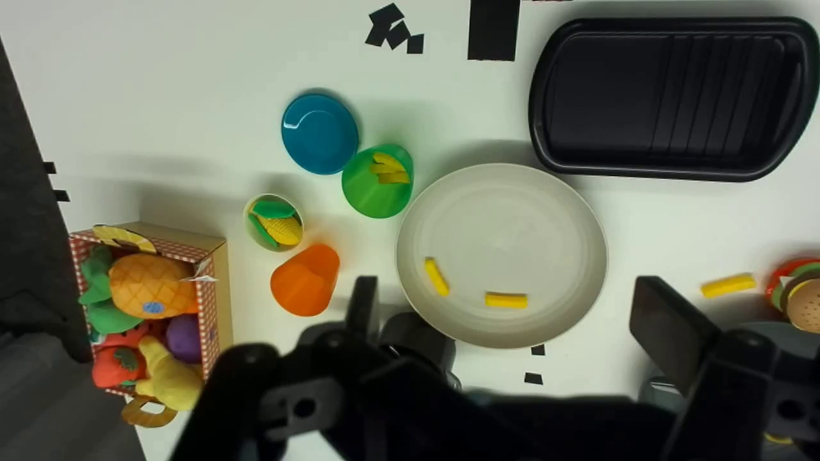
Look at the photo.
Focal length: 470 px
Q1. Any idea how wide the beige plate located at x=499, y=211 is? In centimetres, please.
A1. 25.2 cm

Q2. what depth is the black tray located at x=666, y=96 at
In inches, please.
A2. 18.9 in

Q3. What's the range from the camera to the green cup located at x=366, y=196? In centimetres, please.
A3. 54.3 cm

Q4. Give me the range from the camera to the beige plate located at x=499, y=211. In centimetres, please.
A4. 56.4 cm

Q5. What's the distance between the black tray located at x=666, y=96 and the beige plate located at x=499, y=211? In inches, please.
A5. 8.3 in

